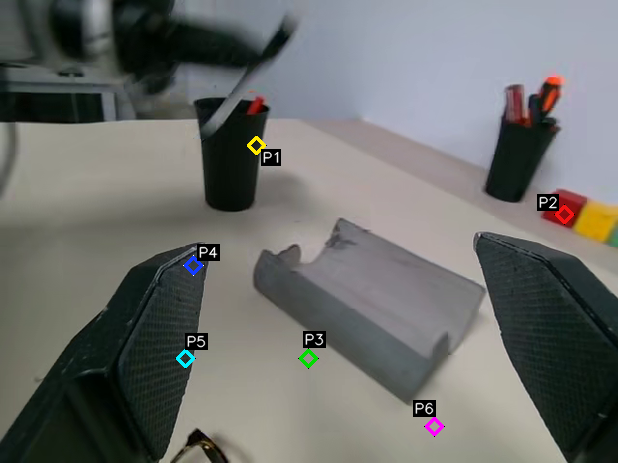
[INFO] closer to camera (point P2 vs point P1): Point P1.
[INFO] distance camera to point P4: 3.5 in.
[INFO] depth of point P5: 3.3 in.
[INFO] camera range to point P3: 10.3 in.
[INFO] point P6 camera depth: 8.9 in.
